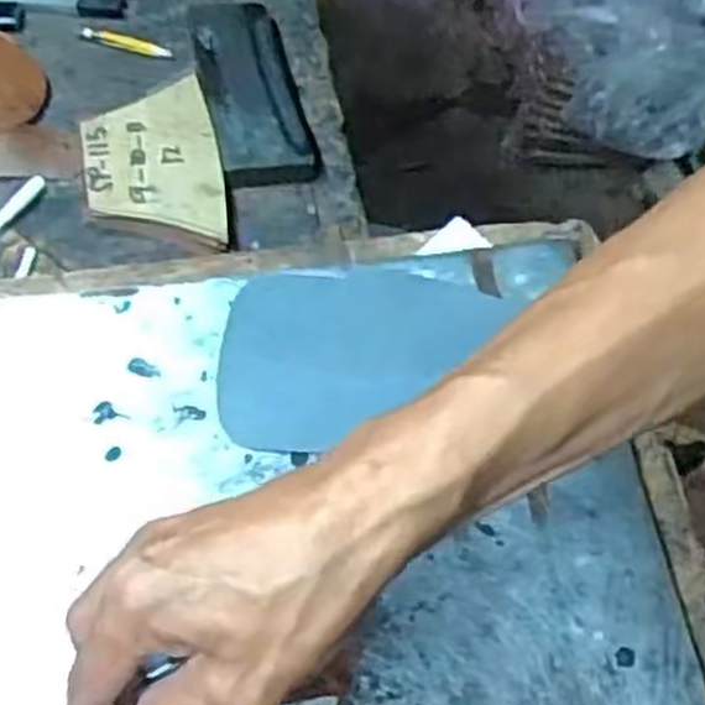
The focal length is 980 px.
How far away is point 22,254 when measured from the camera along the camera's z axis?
20.69 inches

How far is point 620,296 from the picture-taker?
315mm

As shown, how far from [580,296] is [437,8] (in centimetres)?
183.8

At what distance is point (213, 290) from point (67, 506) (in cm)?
12.5

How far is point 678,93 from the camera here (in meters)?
1.57

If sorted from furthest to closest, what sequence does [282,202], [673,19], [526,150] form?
[526,150] > [673,19] > [282,202]

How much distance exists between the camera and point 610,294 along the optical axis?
0.32m

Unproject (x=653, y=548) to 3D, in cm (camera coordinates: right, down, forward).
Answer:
(12.7, 8.3, 41.6)

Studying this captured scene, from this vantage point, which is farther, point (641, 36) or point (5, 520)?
point (641, 36)

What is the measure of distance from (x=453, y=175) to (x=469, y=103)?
15.3 centimetres

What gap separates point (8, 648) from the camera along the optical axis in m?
0.39

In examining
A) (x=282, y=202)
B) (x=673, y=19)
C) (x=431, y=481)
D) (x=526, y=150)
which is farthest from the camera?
(x=526, y=150)

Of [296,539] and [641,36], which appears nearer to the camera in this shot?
[296,539]

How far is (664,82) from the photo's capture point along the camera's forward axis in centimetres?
156.3

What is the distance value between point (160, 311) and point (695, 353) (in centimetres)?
25.8

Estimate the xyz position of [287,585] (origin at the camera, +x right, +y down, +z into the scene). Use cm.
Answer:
(-2.0, 7.1, 29.9)

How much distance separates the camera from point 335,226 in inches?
21.43

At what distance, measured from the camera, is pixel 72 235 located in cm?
52.9

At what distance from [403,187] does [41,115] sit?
4.296 ft

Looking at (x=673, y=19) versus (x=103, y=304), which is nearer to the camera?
(x=103, y=304)

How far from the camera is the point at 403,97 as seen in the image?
1868 millimetres

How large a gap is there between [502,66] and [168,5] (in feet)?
4.50

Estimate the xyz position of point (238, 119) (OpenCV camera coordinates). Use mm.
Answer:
(-66, -135, 567)
